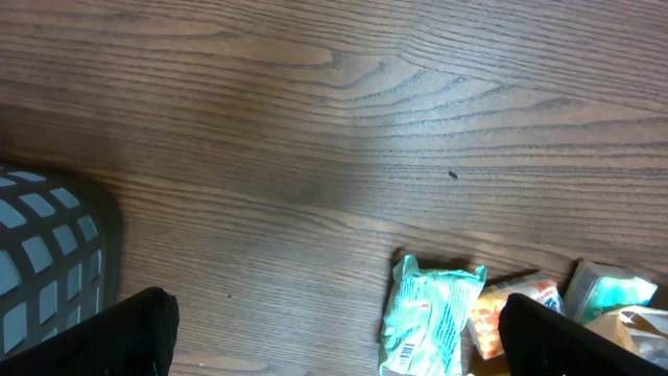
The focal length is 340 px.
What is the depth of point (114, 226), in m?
0.271
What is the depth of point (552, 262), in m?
0.291
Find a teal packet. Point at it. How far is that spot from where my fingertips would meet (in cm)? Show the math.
Where the fingertips would meet: at (332, 309), depth ~ 9.5 cm
Teal packet: at (432, 294), depth ~ 26.9 cm
Ahead = object depth - fingertip depth = 26.9 - 9.5 = 17.4 cm
Right of the fingertips ~ 7.8 cm
Down from the fingertips ~ 4.9 cm
Distance = sqrt(ahead**2 + right**2 + down**2) = sqrt(17.4**2 + 7.8**2 + 4.9**2) = 19.7 cm
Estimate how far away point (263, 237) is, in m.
0.289
